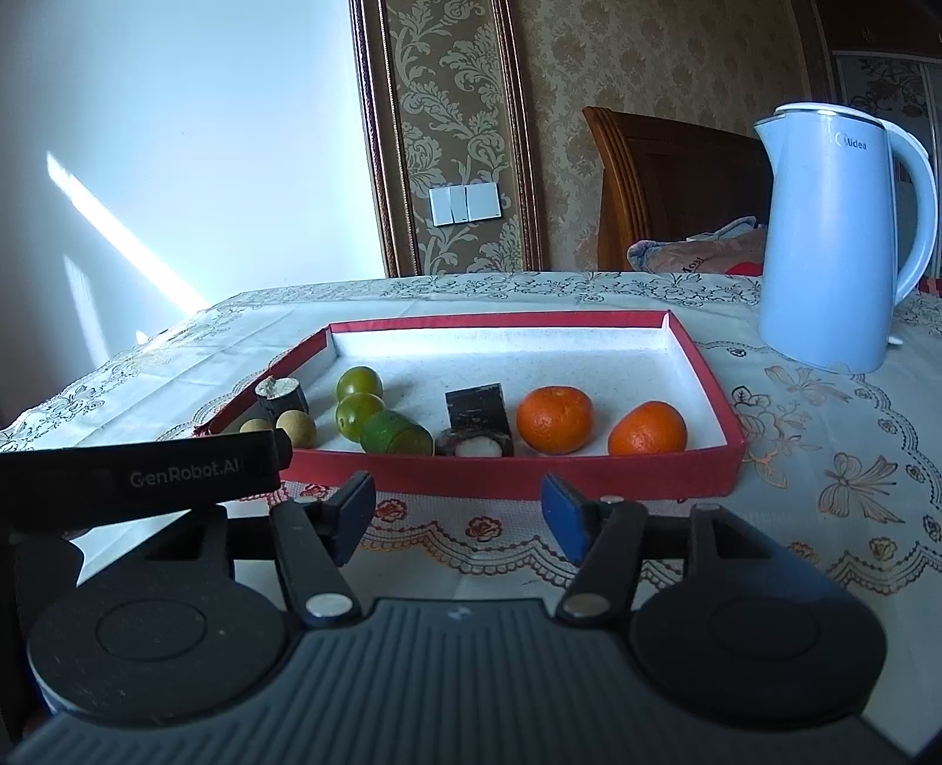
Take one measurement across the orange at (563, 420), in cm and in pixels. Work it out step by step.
Actual size ≈ 4.3 cm
Opposite edges: (516, 420), (592, 420)
Apparent size = 592 − 516 = 76 px
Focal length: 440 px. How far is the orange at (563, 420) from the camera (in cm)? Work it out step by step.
Depth = focal length × actual size / apparent size = 440 × 4.3 / 76 = 24.9 cm
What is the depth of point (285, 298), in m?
0.725
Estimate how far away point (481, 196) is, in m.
1.000
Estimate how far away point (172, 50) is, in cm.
65.1
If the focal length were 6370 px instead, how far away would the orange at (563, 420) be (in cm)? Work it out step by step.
Depth = focal length × actual size / apparent size = 6370 × 4.3 / 76 = 360.4 cm
